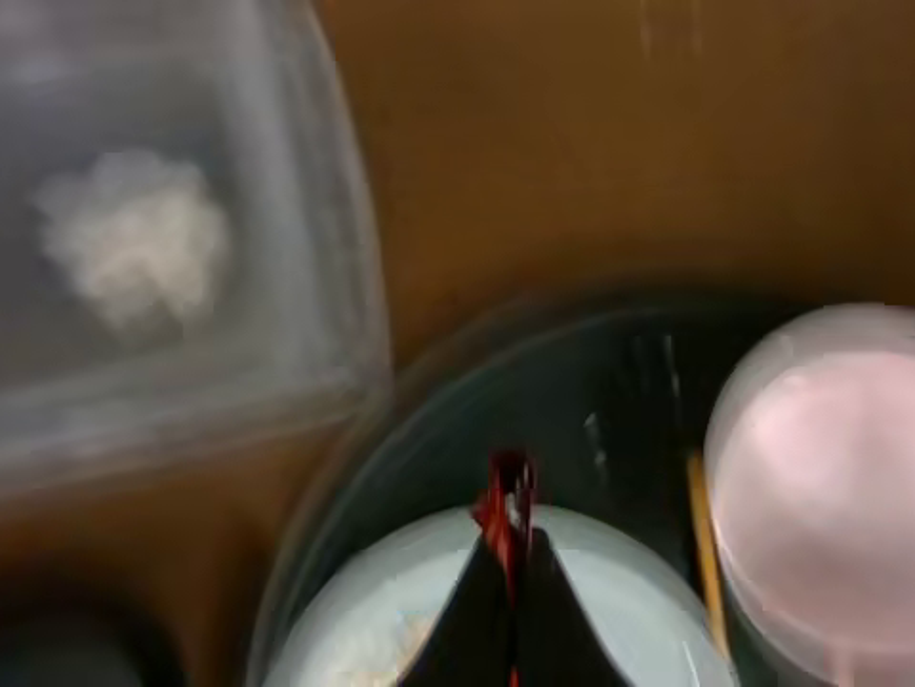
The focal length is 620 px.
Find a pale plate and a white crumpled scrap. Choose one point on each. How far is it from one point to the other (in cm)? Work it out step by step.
Pale plate: pixel (633, 609), depth ≈ 25.1 cm
White crumpled scrap: pixel (140, 237), depth ≈ 26.4 cm
Offset in the image plane ≈ 26.0 cm
Depth offset = 26.4 - 25.1 = 1.3 cm
Straight-line distance = √(offset in the image plane² + depth offset²) = √(26.0² + 1.3²) = 26.0 cm
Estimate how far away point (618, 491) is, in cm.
26.4
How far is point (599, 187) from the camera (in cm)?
28.5
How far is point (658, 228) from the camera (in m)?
0.28
